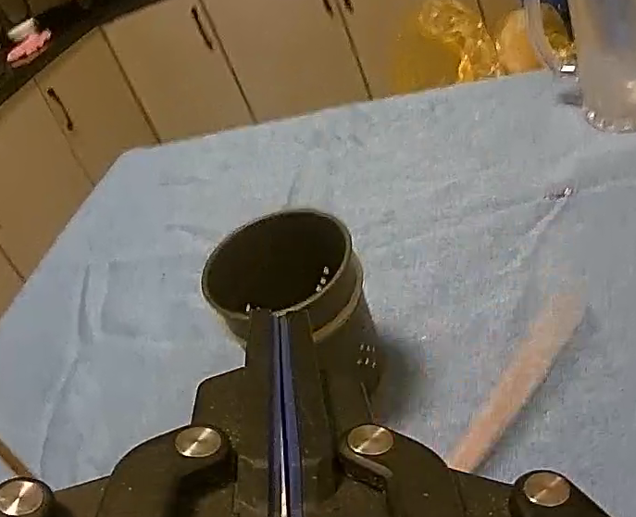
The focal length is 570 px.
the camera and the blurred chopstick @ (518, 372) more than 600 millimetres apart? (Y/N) N.
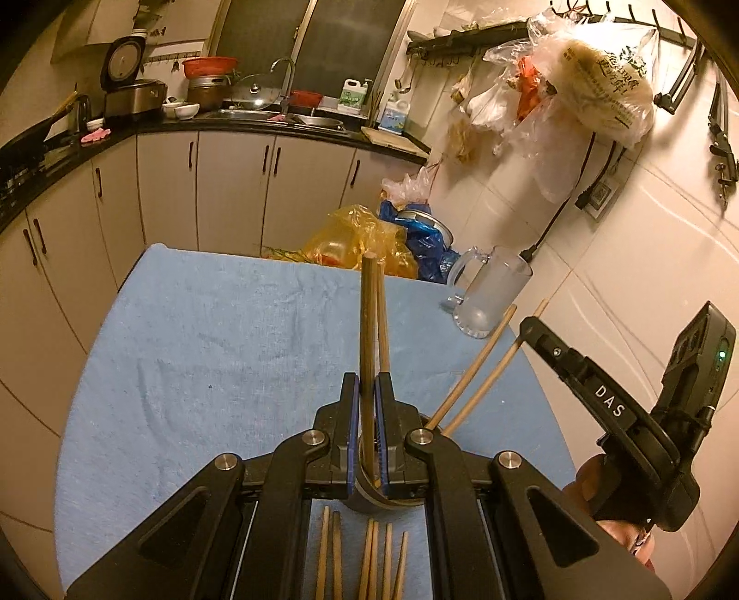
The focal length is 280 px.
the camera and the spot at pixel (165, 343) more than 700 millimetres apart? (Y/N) N.
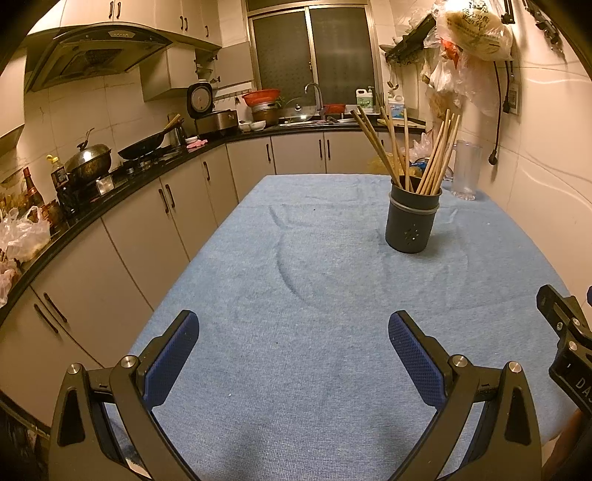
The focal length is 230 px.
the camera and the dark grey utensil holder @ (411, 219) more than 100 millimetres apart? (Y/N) Y.
